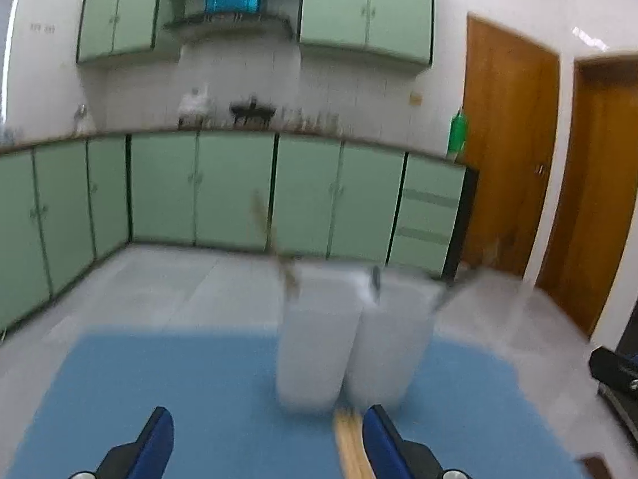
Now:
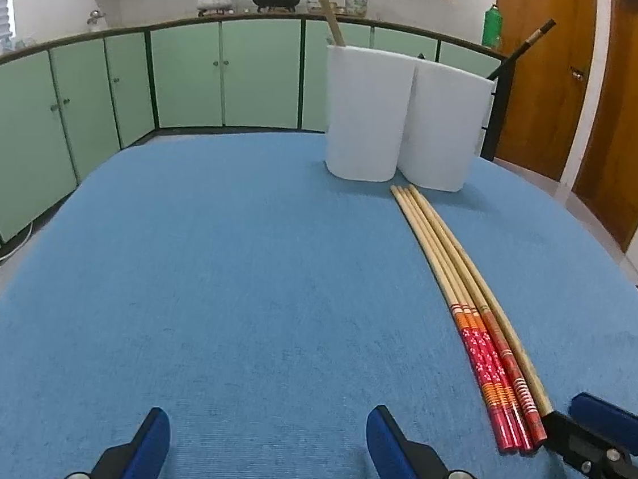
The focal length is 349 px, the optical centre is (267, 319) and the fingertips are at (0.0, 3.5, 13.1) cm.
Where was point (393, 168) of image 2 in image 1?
[337, 392]
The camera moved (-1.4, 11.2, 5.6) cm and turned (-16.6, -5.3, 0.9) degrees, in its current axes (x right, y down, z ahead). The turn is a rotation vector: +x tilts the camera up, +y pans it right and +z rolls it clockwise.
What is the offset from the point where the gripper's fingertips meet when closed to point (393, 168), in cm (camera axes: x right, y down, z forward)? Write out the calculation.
Same point in image 1: (337, 392)
Lens distortion: too large to triangulate
Estimated depth ≈ 28.5 cm
Right of the camera ≈ 11.6 cm
Down from the camera ≈ -14.0 cm
From the fingertips = (right, down, depth) - fingertips = (11.6, -14.0, 28.5) - (0.0, 3.5, 13.1) = (11.6, -17.5, 15.4) cm
Is that point where the fingertips would close? no
